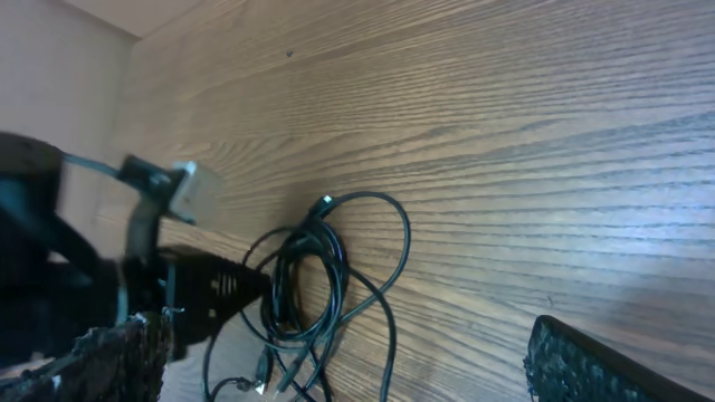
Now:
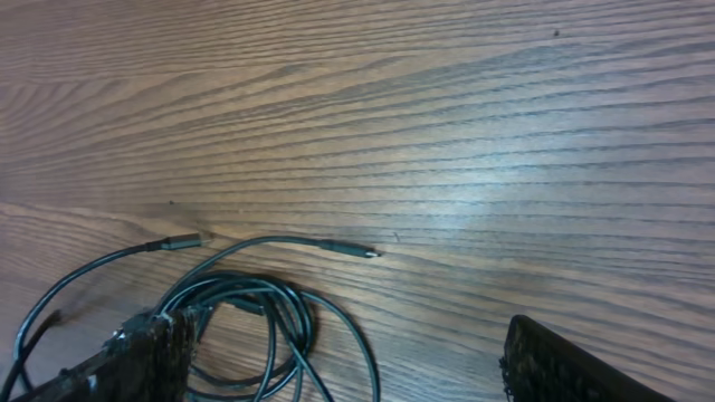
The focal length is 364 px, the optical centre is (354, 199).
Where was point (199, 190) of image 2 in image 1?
[355, 234]
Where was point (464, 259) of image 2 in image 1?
[632, 336]
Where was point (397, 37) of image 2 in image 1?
[554, 100]
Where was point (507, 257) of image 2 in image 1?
[693, 343]
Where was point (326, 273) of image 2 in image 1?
[473, 327]
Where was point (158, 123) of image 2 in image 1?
[323, 174]
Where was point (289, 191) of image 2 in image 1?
[438, 243]
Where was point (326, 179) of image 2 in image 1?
[475, 235]
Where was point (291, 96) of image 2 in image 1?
[442, 155]
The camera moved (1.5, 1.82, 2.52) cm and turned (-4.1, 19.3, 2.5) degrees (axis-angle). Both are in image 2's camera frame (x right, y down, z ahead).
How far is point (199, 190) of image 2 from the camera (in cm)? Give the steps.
In image 1: (355, 234)
Lens distortion: small
Without the rotation = (355, 234) rotated by (4.1, -19.3, -2.5) degrees = (229, 212)
Parallax in x = 229 - 199 = 30 px
Pixels from centre = 229 - 354 = -125 px
Depth = (focal length * move right - pixels from centre * move ahead) / parallax = (364 * 1.5 - (-125) * 2.52) / 30 = (546 - (-315)) / 30 = 861 / 30 = 28.7 cm
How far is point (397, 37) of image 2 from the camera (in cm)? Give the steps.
In image 1: (554, 100)
Lens distortion: small
Without the rotation = (554, 100) rotated by (4.1, -19.3, -2.5) degrees = (413, 79)
Parallax in y = 79 - 37 = 42 px
Pixels from centre = 79 - 199 = -120 px
Depth = (focal length * move down - pixels from centre * move ahead) / parallax = (364 * 1.82 - (-120) * 2.52) / 42 = (662.48 - (-302.4)) / 42 = 964.88 / 42 = 23.0 cm
